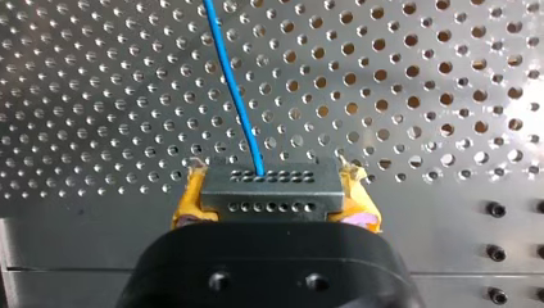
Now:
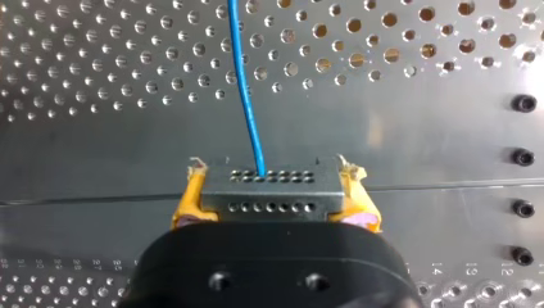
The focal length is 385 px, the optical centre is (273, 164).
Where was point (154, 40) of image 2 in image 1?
[159, 137]
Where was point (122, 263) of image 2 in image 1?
out of view
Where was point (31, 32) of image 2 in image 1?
[45, 124]
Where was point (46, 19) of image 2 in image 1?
[60, 114]
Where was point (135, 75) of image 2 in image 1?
[139, 165]
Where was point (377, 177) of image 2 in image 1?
hidden
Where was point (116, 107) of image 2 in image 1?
[120, 191]
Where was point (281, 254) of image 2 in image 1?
on the gripper
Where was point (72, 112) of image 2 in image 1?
[78, 193]
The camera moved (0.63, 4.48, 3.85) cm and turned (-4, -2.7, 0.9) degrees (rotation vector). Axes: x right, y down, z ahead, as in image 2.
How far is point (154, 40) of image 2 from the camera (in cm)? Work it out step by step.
Same point in image 1: (159, 137)
Lens distortion: small
Corrected for the turn = (159, 137) rotated by (4, 2.7, -0.9) degrees = (177, 112)
Shift in y = 112 - 40 = 72 px
Pixels from centre = 112 - 164 = -52 px
Depth = (focal length × move down - pixels from centre × move ahead) / shift = (385 × 4.48 - (-52) × 3.85) / 72 = (1724.8 - (-200.2)) / 72 = 1925 / 72 = 26.7 cm
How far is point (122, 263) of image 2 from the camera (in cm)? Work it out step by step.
Same point in image 1: out of view, so can't triangulate
Depth by eye ≈ 32.1 cm
